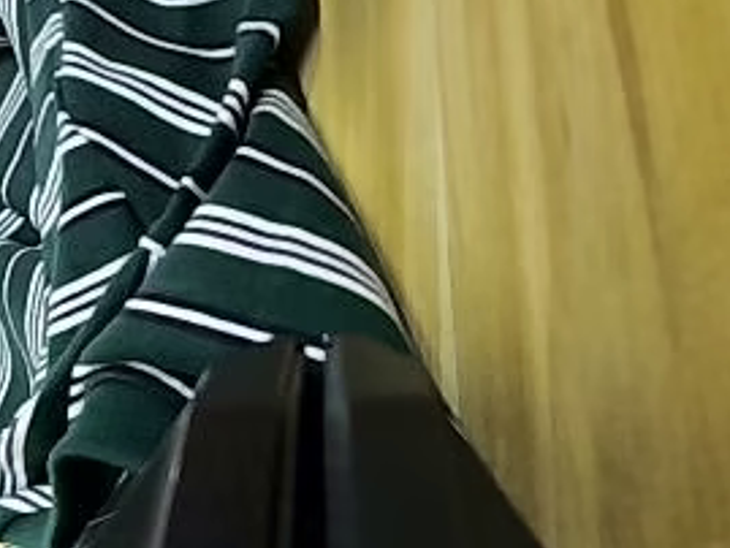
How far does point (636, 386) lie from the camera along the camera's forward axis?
121 mm

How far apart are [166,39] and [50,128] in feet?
0.118

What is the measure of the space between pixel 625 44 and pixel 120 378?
99 mm

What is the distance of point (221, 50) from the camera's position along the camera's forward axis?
0.172 m

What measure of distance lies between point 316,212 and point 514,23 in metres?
0.048

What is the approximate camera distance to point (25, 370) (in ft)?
0.791

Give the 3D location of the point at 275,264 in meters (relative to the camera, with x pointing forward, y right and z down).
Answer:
(0.140, -0.015, -0.002)

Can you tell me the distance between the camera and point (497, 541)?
66 mm

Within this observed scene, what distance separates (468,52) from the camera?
15.3 cm

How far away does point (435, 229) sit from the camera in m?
0.151

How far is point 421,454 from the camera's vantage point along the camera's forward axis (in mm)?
72

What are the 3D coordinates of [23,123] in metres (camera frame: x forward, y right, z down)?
(0.270, -0.116, -0.051)

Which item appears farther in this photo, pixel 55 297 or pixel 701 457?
pixel 55 297

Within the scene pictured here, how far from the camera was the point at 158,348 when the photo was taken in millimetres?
141

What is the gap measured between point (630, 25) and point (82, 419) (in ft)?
0.364

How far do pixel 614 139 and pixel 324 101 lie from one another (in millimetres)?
62

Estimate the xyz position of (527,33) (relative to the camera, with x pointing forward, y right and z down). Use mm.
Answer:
(144, 27, -41)

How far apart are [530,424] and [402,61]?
0.076m

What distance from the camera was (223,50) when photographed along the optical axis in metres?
0.172
